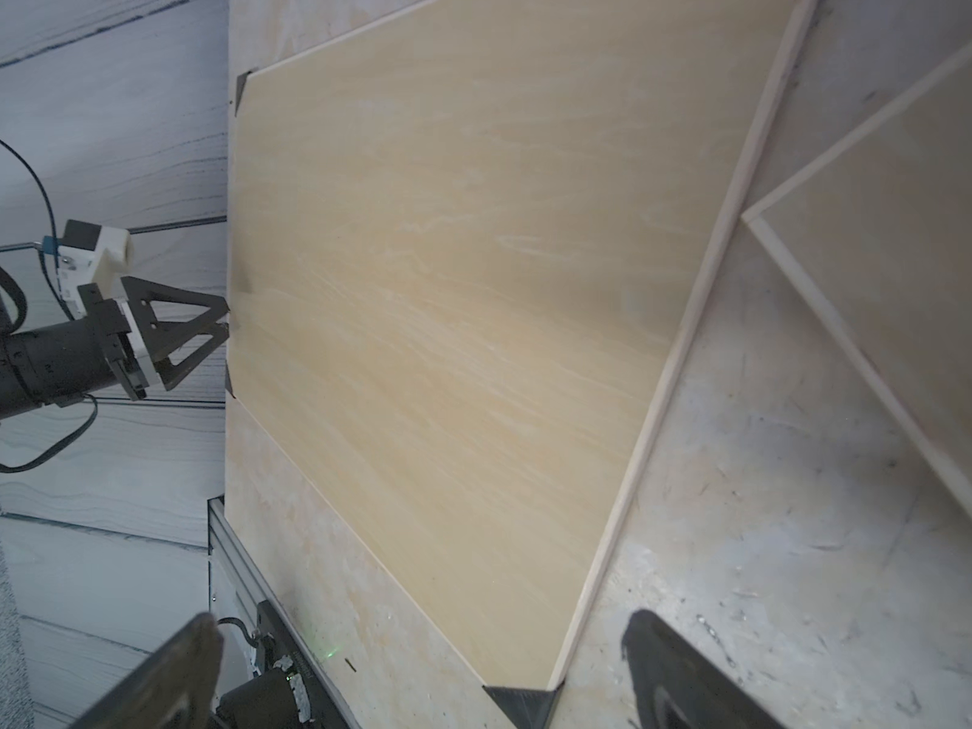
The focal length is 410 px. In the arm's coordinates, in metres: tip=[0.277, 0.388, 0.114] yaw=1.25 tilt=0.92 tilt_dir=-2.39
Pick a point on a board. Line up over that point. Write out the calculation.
Board: pixel (491, 165)
Where the gripper would land: (618, 513)
Error right in the image ≈ -0.066 m
Error up in the image ≈ 0.141 m
Image right, in the arm's axes = (cos(yaw), sin(yaw)) = (cos(1.25), sin(1.25)) = (0.315, 0.949)
Image up, in the arm's axes = (-sin(yaw), cos(yaw)) = (-0.949, 0.315)
Move = error right × image right + error up × image up = -0.066 × (0.315, 0.949) + 0.141 × (-0.949, 0.315) = (-0.155, -0.018) m
Goal = tip + move = (0.277, 0.388) + (-0.155, -0.018) = (0.122, 0.370) m
Length of the move = √((-0.155)² + (-0.018)²) = 0.156 m
Lined up before moving (within 0.02 m)? 0.156 ≥ 0.02, so no
